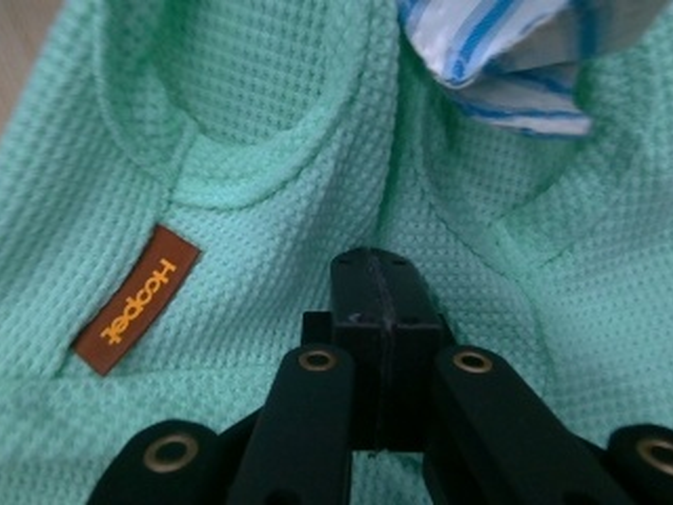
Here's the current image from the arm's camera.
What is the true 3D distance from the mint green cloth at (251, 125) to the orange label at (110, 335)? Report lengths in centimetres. 5.9 cm
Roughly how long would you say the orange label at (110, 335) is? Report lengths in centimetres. 3.2 cm
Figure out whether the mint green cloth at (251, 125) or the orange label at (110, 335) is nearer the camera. The orange label
